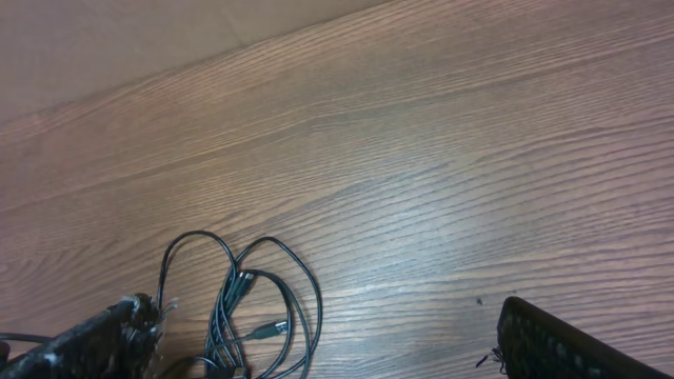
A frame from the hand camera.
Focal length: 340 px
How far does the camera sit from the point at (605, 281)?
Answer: ~13 in
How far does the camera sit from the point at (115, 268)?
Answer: ~18 in
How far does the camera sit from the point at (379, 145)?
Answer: ~17 in
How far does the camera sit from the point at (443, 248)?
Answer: ~15 in
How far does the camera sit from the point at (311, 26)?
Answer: ~20 in
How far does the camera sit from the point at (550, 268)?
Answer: ~14 in
